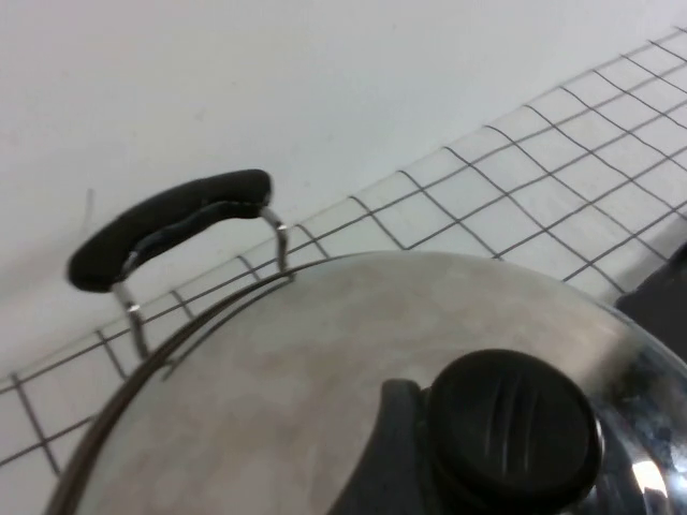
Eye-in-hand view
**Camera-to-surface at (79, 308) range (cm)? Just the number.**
36.4

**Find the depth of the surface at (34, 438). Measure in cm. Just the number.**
33.9

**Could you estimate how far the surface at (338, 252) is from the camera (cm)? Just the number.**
43.7

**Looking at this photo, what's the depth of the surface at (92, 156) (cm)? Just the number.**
30.6

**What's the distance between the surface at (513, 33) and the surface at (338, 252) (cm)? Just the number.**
21.2

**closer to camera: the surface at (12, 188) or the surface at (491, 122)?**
surface at (12, 188)

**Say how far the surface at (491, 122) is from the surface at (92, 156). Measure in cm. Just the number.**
34.5

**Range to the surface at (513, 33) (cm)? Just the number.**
48.0

